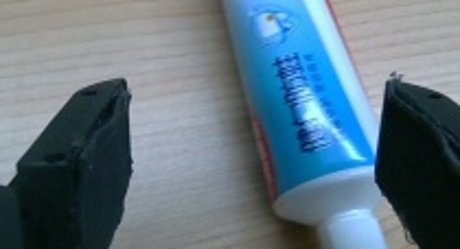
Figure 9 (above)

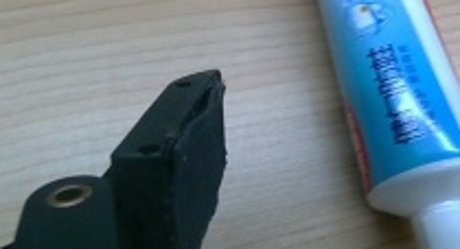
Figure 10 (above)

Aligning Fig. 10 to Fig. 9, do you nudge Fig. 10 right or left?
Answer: Left.
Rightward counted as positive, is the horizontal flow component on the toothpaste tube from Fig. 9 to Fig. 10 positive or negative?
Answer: Positive.
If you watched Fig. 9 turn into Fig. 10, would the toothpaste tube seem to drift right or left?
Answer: Right.
